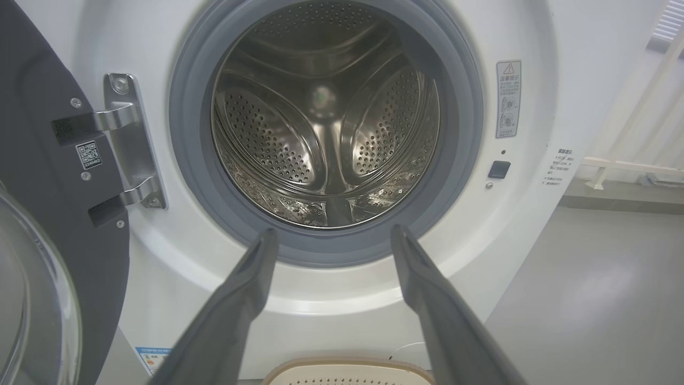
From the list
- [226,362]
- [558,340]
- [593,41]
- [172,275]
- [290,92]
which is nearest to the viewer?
[226,362]

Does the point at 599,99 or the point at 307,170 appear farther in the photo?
the point at 307,170

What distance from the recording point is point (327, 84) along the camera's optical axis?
0.565m

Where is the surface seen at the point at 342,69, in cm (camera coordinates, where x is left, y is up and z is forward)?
(-0.3, 29.0, 54.6)

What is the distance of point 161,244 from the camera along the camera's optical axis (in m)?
0.319

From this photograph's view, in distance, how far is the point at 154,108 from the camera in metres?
0.246

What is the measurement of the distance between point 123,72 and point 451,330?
315mm

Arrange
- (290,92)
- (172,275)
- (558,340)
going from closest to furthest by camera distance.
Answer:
(172,275)
(290,92)
(558,340)

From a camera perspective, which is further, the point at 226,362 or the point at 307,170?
the point at 307,170

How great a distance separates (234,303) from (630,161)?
2.088m

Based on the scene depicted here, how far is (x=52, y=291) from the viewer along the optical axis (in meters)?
0.134

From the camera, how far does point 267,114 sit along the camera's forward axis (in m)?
0.593

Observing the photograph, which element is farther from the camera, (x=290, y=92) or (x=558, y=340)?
(x=558, y=340)

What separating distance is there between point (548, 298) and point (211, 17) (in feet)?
3.412

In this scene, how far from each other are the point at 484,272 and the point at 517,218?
0.318ft

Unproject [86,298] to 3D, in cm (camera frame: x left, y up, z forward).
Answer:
(22.2, -7.9, 21.9)

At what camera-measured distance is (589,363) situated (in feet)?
1.998

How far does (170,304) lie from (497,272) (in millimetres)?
475

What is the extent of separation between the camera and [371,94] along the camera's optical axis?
585 millimetres

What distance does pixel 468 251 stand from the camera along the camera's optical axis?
1.221 ft

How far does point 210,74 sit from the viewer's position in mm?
237

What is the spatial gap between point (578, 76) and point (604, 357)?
767 millimetres

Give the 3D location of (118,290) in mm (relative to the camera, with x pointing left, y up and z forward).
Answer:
(223, -83, 256)
